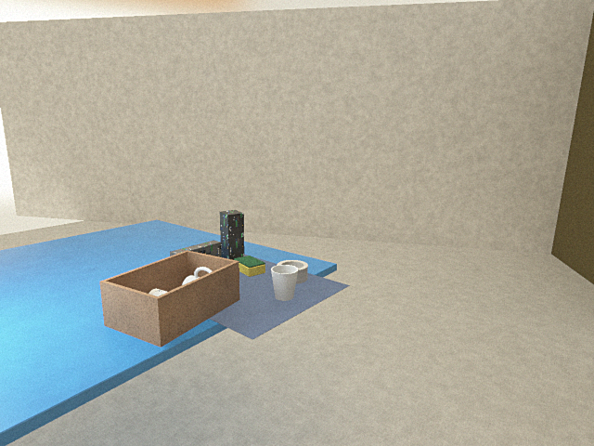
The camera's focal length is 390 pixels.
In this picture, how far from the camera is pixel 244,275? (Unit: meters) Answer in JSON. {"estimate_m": 1.35}
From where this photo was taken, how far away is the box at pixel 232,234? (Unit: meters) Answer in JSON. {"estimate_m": 1.41}
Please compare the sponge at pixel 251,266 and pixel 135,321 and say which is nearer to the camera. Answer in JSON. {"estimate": "pixel 135,321"}
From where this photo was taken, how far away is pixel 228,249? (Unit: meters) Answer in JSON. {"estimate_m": 1.42}
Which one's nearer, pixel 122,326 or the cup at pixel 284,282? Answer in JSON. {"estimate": "pixel 122,326"}
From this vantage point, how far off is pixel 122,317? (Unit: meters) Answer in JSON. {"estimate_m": 0.95}
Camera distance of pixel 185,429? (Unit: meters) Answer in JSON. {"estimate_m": 1.67}
